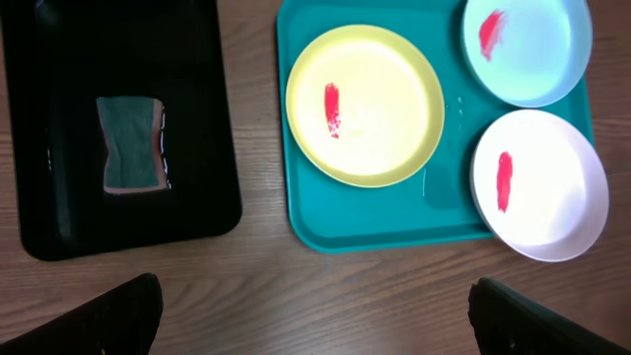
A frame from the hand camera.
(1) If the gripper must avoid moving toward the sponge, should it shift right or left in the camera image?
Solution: Right
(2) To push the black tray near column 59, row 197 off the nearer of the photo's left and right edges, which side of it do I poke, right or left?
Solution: Right
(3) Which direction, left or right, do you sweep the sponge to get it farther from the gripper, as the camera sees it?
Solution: Left
